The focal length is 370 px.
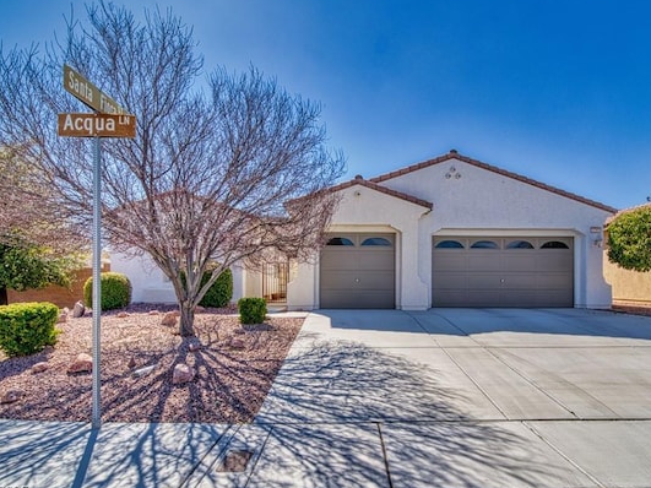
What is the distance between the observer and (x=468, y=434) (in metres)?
3.90

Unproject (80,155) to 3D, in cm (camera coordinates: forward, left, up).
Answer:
(623, 390, 142)

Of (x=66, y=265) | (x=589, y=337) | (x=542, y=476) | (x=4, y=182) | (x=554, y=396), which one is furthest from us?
(x=66, y=265)

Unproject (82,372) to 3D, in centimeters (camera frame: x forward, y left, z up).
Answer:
(597, 371, -197)

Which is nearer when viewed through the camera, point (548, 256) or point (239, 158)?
point (239, 158)

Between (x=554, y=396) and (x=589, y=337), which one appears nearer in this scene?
(x=554, y=396)

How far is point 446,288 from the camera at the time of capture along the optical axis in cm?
1278

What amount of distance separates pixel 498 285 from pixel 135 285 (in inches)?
524

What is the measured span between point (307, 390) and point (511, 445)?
272 centimetres

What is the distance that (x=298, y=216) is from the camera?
771 cm

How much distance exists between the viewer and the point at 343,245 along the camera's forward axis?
12.8 meters

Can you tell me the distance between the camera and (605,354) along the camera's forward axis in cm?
683

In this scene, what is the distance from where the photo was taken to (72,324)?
386 inches

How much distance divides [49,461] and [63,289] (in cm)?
1357

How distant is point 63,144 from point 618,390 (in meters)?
9.26

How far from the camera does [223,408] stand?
470cm

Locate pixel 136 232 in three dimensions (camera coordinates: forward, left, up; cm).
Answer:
(643, 314, 19)

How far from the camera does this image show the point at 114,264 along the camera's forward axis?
14.4 metres

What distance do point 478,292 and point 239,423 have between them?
10.5 metres

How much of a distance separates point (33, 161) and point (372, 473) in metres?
6.60

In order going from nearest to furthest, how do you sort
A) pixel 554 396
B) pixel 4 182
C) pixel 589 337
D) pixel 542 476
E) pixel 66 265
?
pixel 542 476 < pixel 554 396 < pixel 4 182 < pixel 589 337 < pixel 66 265

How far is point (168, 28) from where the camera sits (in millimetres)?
6449
